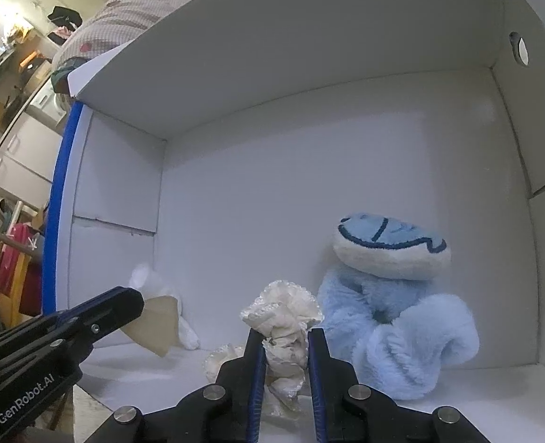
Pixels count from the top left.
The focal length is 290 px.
Input: Is the gap between the camera and point (86,316) smaller than 0.08 metres?
Output: nope
Input: Which would the camera see as farther away: point (195,232) or point (365,242)? Reply in plain English.
Output: Of the pair point (195,232) and point (365,242), the one farther out is point (195,232).
Input: nearer the camera? point (492,201) or point (342,413)
Reply in plain English.
Output: Depth-wise, of point (492,201) and point (342,413), the nearer is point (342,413).
Input: Point (221,339) or point (380,225): which one is farther away from the camera? Reply in plain English.
Output: Of the two, point (221,339) and point (380,225), the farther is point (221,339).
Input: What's the 3D distance point (492,201) to point (86,316)? Round it. Reply in plain English.
Output: In the real scene, point (492,201) and point (86,316) are separated by 0.24 metres, point to point.
Input: Find the real distance, not the image one, between point (342,413) and point (195,232). Round it. Reply in plain English.
Output: The direct distance between point (342,413) and point (195,232) works out to 0.21 metres.
